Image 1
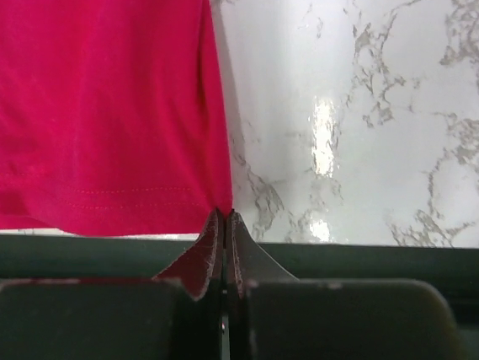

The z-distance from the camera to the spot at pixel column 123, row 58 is 13.8 cm.
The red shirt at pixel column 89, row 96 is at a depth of 14.2 cm.
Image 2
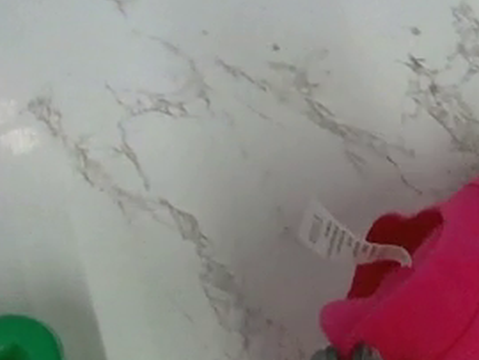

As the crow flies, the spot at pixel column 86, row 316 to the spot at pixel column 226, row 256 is 7.6 cm.
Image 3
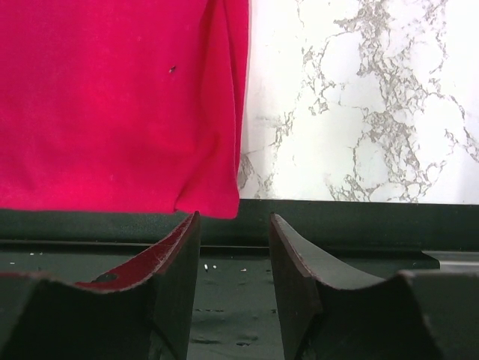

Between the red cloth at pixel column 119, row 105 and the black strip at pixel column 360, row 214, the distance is 17.0 cm.
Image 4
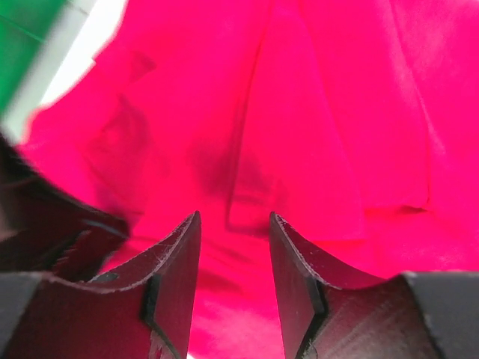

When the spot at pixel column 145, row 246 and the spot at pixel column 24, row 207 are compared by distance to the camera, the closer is the spot at pixel column 24, row 207.
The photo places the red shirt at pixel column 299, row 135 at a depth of 15.4 cm.
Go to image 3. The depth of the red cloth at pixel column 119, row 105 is 17.7 cm.
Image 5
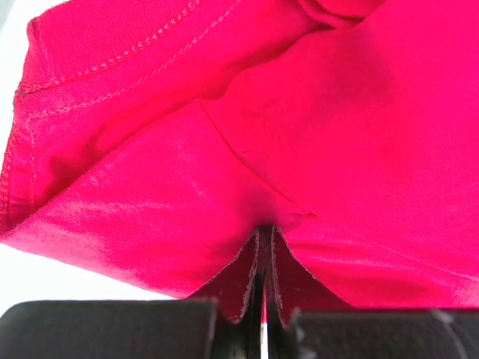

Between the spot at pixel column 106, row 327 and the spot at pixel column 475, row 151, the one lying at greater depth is the spot at pixel column 475, row 151.
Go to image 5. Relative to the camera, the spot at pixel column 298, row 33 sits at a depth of 11.0 cm.
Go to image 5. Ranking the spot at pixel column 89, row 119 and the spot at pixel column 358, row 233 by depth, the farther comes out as the spot at pixel column 358, row 233.
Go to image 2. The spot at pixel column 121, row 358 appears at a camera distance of 35.5 cm.
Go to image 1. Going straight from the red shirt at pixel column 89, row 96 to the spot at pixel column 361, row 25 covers 12.0 cm.
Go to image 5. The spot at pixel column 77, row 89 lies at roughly 11.2 cm from the camera.
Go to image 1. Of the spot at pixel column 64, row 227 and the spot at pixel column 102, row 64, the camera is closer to the spot at pixel column 102, row 64.
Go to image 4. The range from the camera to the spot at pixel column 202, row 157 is 16.5 cm.
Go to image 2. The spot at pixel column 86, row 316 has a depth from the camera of 36.1 cm.
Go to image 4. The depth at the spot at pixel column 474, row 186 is 14.3 cm.
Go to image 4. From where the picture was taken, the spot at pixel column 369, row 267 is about 15.5 cm away.
